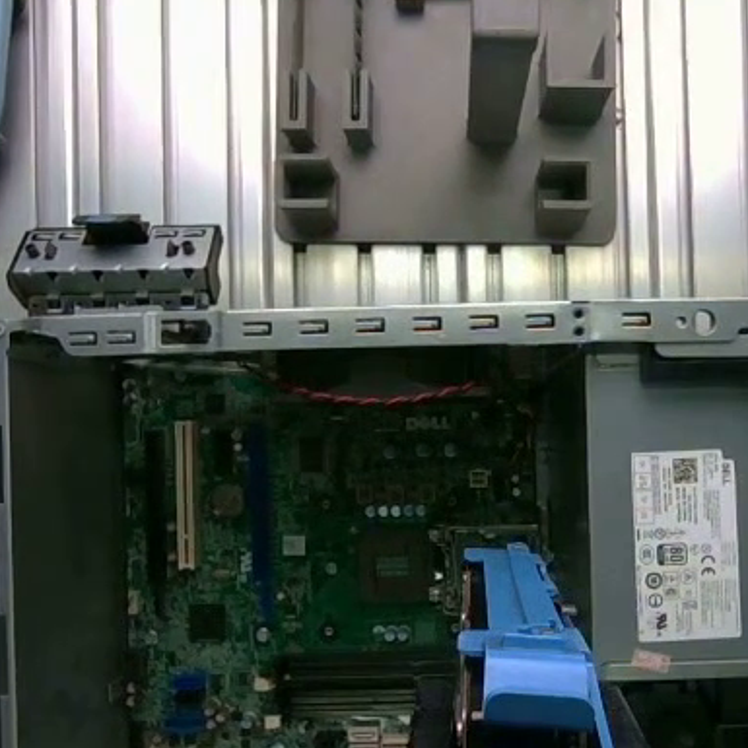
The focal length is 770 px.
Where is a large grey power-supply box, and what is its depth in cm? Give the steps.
Location: (688, 525)
Edge pixels: (680, 677), (688, 387)
Apparent span = sqrt((688 - 680)^2 + (677 - 387)^2) = 290 px
True span: about 11.9 cm
Depth = focal length * true span / apparent span = 770 * 11.9 / 290 = 31.6 cm
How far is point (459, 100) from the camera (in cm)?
46.8
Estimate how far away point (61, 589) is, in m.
0.355
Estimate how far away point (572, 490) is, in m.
0.361
